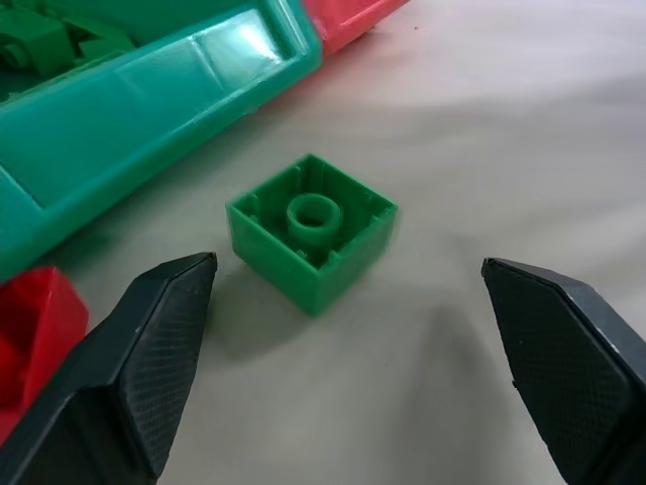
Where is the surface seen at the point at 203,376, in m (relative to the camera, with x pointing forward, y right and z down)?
(0.092, -0.027, 0.030)

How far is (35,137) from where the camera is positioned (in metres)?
0.084

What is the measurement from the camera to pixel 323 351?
0.321 feet

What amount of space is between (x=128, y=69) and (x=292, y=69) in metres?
0.052

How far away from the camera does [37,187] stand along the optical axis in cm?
8.4

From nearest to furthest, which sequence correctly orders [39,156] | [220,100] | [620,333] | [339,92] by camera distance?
1. [620,333]
2. [39,156]
3. [220,100]
4. [339,92]

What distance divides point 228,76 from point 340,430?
9.8cm

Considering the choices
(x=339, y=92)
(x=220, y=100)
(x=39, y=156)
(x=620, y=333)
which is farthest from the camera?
(x=339, y=92)

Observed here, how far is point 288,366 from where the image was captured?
9.5cm

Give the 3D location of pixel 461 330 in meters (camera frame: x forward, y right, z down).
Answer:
(0.103, 0.036, 0.022)

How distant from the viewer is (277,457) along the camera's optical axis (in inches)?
3.20

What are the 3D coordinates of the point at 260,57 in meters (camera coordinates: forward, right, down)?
(0.120, -0.018, -0.057)

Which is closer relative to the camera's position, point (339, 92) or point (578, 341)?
point (578, 341)

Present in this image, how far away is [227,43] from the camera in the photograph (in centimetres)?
11.4

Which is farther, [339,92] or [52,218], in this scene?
[339,92]

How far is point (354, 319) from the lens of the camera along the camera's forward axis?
10.4cm

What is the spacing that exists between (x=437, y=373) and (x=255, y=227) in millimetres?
56

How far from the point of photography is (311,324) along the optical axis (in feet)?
0.336

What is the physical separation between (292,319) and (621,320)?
0.069 m

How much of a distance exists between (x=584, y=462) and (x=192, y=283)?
7.7 cm

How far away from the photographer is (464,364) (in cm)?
9.7

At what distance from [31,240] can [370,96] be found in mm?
133
